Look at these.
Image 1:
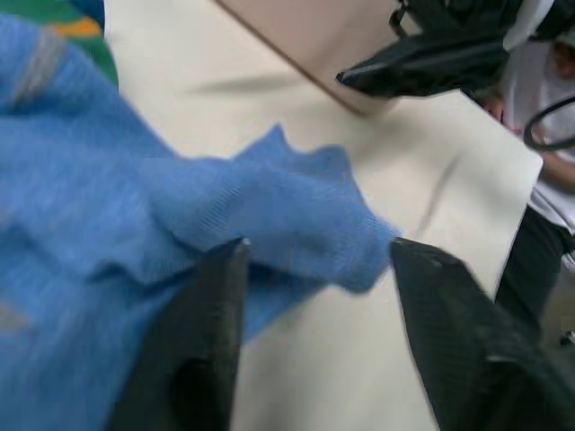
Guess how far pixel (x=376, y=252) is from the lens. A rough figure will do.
11 cm.

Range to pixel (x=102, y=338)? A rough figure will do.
Close to 10 cm.

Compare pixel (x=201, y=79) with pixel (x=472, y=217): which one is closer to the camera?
The closer one is pixel (x=201, y=79).

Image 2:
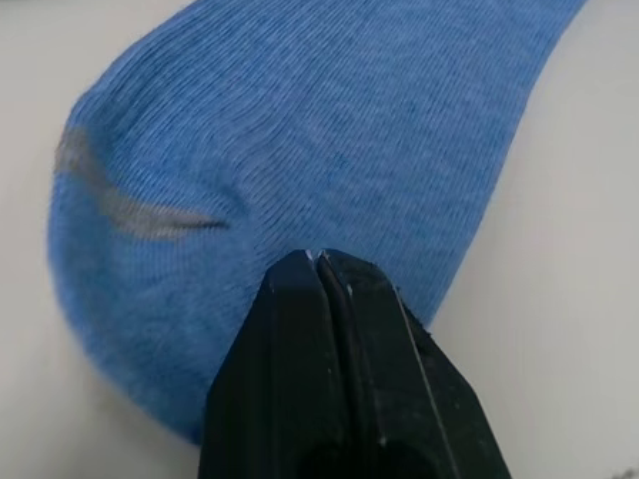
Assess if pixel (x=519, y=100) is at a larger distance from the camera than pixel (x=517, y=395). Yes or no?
yes

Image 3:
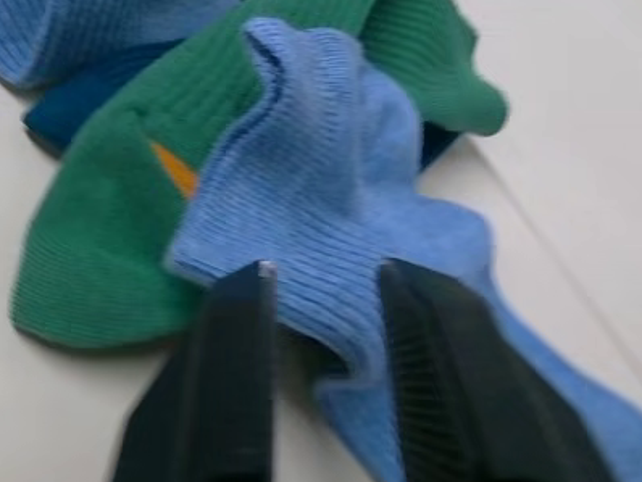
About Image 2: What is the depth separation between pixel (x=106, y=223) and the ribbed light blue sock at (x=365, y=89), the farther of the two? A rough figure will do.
About 2 cm.

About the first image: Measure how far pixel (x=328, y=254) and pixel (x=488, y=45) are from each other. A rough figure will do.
My estimate is 13 cm.

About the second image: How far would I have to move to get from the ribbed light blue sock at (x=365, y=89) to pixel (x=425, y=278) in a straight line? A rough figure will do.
The distance is about 4 cm.

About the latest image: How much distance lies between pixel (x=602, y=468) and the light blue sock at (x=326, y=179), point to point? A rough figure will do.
Looks like 9 cm.

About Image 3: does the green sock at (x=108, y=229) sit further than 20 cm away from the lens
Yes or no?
no

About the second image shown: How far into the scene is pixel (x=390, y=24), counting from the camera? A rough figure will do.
Depth: 13 cm.

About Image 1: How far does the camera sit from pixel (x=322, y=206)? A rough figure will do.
Around 11 cm.

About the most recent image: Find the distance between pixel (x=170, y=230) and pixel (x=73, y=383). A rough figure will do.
4 cm

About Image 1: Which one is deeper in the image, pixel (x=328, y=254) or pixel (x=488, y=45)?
Pixel (x=488, y=45), it's more distant.

